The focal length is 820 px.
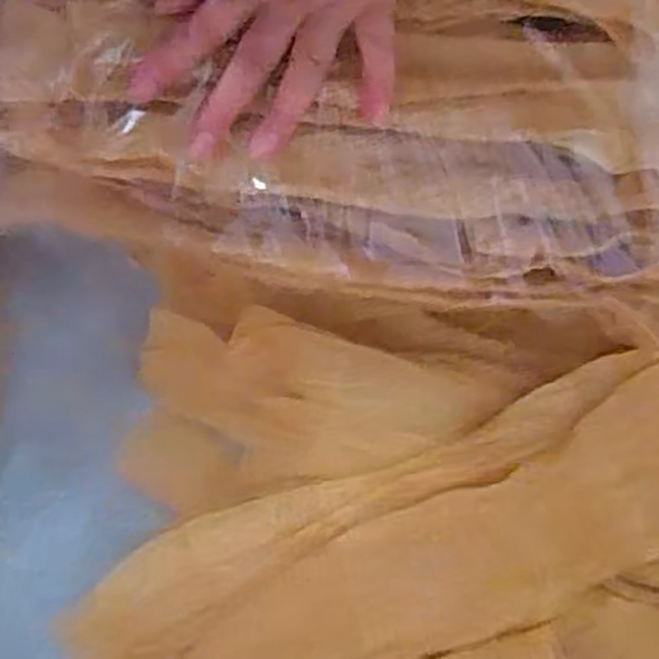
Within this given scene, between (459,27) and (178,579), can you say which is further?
(178,579)

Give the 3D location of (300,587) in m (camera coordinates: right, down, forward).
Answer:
(-0.016, 0.133, 0.454)

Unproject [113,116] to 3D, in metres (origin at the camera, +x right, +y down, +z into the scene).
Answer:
(-0.108, -0.107, 0.394)

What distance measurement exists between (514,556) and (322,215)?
0.204m

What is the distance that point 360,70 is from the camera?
0.377 m

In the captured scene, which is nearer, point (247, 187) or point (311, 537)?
point (247, 187)

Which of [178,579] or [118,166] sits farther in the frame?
[178,579]

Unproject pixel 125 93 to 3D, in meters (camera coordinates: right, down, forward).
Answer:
(-0.102, -0.118, 0.392)

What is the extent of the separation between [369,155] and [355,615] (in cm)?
24.0

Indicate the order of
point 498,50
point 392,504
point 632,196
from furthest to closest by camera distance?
point 392,504, point 498,50, point 632,196

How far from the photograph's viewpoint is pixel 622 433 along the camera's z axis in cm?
43.0

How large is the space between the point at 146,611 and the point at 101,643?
0.029m

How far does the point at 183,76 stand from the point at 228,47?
0.087 feet

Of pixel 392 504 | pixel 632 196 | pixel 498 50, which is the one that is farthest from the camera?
pixel 392 504

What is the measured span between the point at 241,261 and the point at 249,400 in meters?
0.090

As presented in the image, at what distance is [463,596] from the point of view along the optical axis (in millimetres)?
449

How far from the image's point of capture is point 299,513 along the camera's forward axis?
1.506 feet

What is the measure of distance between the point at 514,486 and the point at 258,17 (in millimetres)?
272

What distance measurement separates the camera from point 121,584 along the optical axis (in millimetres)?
459

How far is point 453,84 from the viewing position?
377 millimetres

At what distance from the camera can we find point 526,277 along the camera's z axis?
0.376 m

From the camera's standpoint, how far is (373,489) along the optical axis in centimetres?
45.7

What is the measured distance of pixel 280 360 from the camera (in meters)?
0.470
